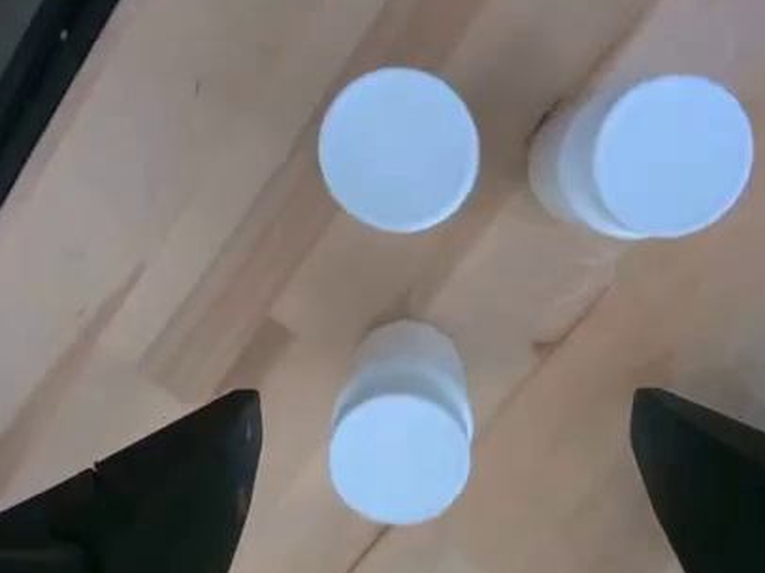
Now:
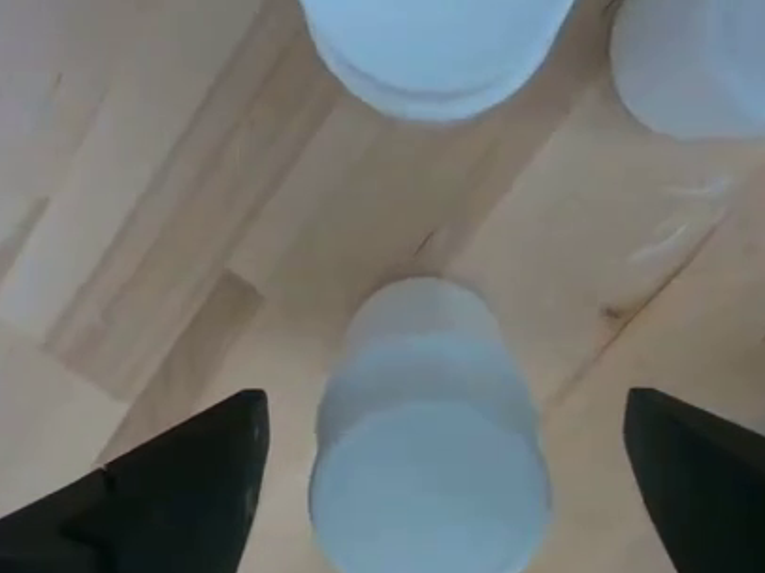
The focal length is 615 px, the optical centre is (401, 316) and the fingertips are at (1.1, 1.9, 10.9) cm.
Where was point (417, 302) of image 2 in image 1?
[401, 338]
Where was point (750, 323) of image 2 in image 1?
[638, 353]
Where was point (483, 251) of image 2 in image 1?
[448, 302]
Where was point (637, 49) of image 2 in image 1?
[539, 172]
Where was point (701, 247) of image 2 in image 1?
[599, 300]
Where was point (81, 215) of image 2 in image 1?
[168, 277]
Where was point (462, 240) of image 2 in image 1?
[432, 295]
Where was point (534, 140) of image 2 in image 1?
[479, 228]
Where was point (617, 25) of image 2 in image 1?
[530, 153]
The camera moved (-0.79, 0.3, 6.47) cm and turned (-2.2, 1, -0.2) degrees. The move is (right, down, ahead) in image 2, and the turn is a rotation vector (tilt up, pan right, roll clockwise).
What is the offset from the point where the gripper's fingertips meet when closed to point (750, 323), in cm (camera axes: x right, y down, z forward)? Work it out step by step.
Match in image 1: (638, 353)
Lens distortion: small
Corrected for the turn = (638, 353) rotated by (2.2, -1, 0.2) degrees = (625, 330)
Disparity in x = 625 − 750 = -125 px
Pixels from centre = 625 − 401 = 224 px
Depth = (focal length × move right − pixels from centre × move ahead) / disparity = (615 × (-0.79) − 224 × 6.47) / (-125) = (-485.85 − 1449.28) / (-125) = -1935.13 / (-125) = 15.5 cm
Right of the camera = (x − centre x) × depth / focal length = (750 − 401) × 15.5 / 615 = 8.8 cm
Down from the camera = (y − centre y) × depth / focal length = (323 − 316) × 15.5 / 615 = 0.2 cm
From the fingertips = (right, down, depth) − fingertips = (8.8, 0.2, 15.5) − (1.1, 1.9, 10.9) = (7.7, -1.7, 4.6) cm
Between the fingers? no
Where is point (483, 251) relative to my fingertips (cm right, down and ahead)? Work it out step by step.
Match in image 1: (448, 302)
Lens distortion: small
Corrected for the turn = (448, 302) rotated by (2.2, -1, 0.2) degrees = (437, 279)
Disparity in x = 437 − 483 = -46 px
Pixels from centre = 437 − 401 = 36 px
Depth = (focal length × move right − pixels from centre × move ahead) / disparity = (615 × (-0.79) − 36 × 6.47) / (-46) = (-485.85 − 232.92) / (-46) = -718.77 / (-46) = 15.6 cm
Right of the camera = (x − centre x) × depth / focal length = (483 − 401) × 15.6 / 615 = 2.1 cm
Down from the camera = (y − centre y) × depth / focal length = (251 − 316) × 15.6 / 615 = -1.6 cm
From the fingertips = (right, down, depth) − fingertips = (2.1, -1.6, 15.6) − (1.1, 1.9, 10.9) = (1.0, -3.5, 4.7) cm
Between the fingers? no
